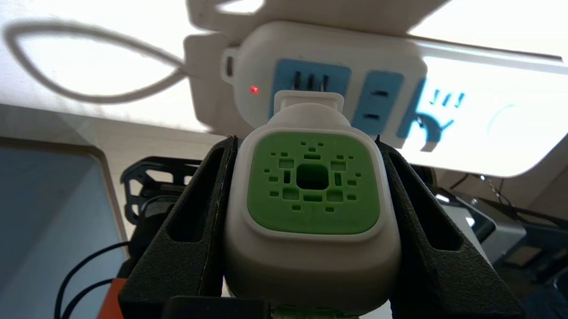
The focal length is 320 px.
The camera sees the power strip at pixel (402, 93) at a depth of 6.4 in.
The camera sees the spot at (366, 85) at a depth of 6.3 in.
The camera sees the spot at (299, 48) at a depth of 5.9 in.
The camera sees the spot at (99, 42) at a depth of 6.9 in.
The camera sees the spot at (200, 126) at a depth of 8.5 in.
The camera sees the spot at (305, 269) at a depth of 2.9 in.
